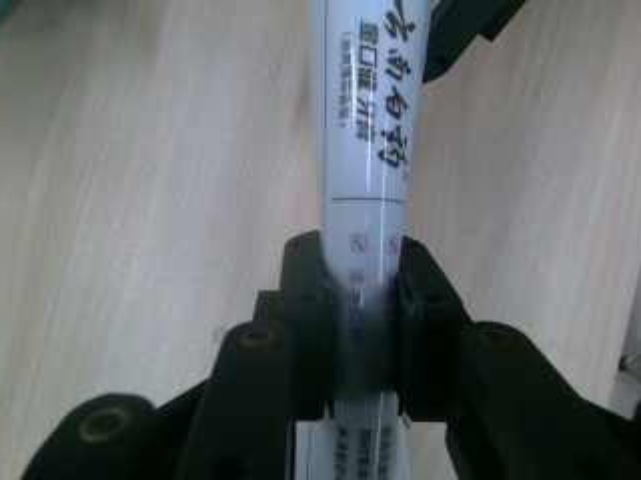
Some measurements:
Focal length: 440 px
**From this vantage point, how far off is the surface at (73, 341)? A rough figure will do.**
The depth of the surface at (73, 341) is 15 centimeters.

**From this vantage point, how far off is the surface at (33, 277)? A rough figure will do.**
The depth of the surface at (33, 277) is 15 centimeters.

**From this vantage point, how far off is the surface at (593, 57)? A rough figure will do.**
The depth of the surface at (593, 57) is 18 centimeters.

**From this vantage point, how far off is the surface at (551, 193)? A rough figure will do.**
The depth of the surface at (551, 193) is 17 centimeters.

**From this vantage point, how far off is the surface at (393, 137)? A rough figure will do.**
The depth of the surface at (393, 137) is 8 centimeters.

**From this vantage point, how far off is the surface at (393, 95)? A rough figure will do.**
The depth of the surface at (393, 95) is 8 centimeters.

